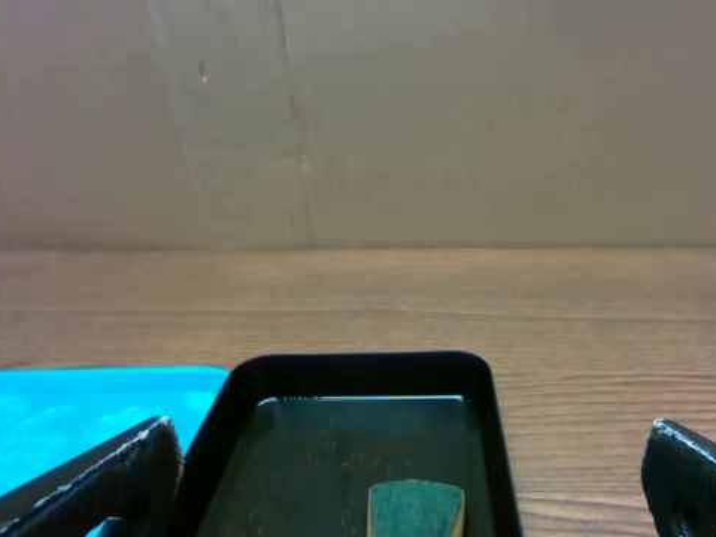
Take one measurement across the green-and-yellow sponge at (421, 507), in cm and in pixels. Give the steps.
Actual size ≈ 5.1 cm
Edge pixels: (369, 507), (464, 507)
Size in pixels = 464 − 369 = 95 px
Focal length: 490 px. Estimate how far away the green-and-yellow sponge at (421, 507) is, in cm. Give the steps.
Distance from the camera = focal length × actual size / size in pixels = 490 × 5.1 / 95 = 26.3 cm
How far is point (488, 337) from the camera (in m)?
0.450
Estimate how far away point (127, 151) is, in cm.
60.6
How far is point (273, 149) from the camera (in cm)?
59.2
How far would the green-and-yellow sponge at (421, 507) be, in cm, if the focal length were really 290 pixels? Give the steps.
Distance from the camera = focal length × actual size / size in pixels = 290 × 5.1 / 95 = 15.6 cm
